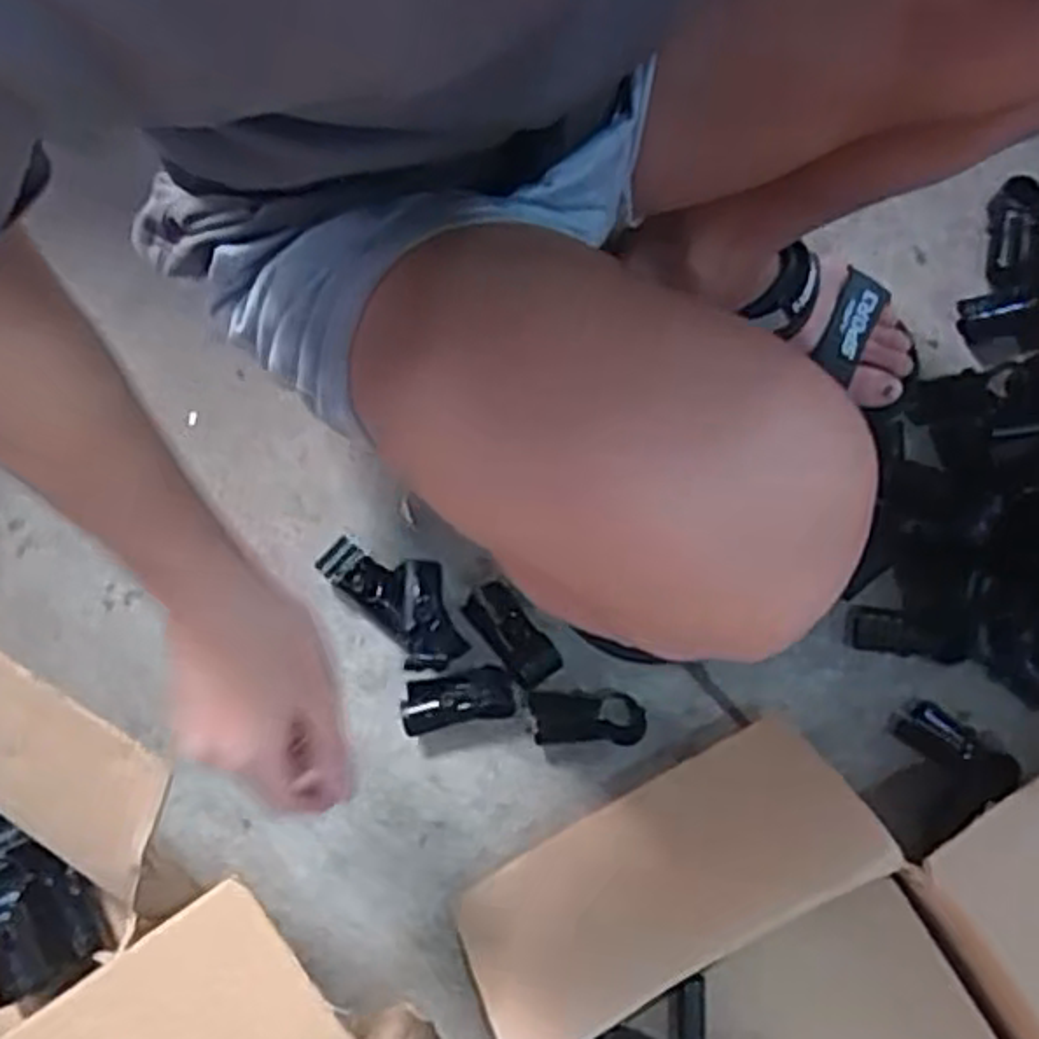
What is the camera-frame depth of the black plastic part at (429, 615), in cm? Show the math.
Edges: (430, 560), (437, 671)
Actual size parallel to the image plane ≈ 8.3 cm
Size in pixels = sqrt((437 - 430)^2 + (671 - 560)^2) = 111 px
Focal length ≈ 1050 px
Depth = focal length * actual size / size in pixels = 1050 * 8.3 / 111 = 78.5 cm
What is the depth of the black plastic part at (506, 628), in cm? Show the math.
Edges: (476, 588), (548, 678)
Actual size parallel to the image plane ≈ 8.7 cm
Size in pixels = sqrt((548 - 476)^2 + (678 - 588)^2) = 115 px
Depth = focal length * actual size / size in pixels = 1050 * 8.7 / 115 = 79.4 cm
